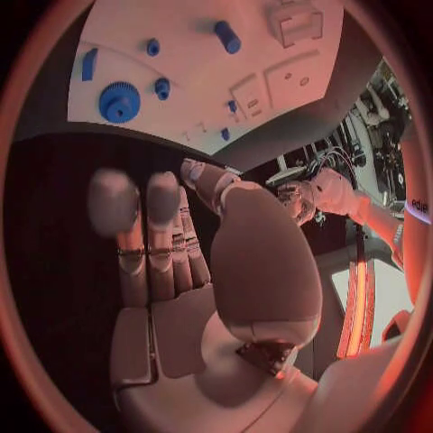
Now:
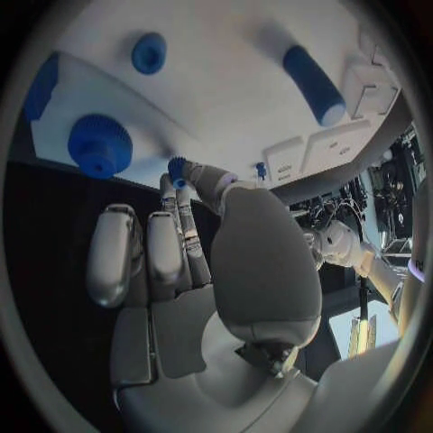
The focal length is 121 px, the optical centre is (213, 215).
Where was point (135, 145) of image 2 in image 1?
[143, 96]
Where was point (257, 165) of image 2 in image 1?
[229, 103]
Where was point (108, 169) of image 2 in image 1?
[126, 112]
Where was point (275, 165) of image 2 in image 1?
[243, 100]
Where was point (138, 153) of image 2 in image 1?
[144, 104]
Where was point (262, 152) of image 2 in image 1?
[228, 90]
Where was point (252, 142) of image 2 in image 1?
[218, 83]
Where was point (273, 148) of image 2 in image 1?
[236, 86]
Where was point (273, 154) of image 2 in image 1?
[237, 90]
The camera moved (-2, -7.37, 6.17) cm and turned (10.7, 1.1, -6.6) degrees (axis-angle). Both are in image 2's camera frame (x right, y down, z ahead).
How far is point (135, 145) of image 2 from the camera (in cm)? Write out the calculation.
In image 1: (143, 96)
Lens distortion: too large to triangulate
Estimated depth ≈ 9.3 cm
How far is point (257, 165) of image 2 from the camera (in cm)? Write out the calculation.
In image 1: (229, 103)
Lens distortion: too large to triangulate
Estimated depth ≈ 16.9 cm
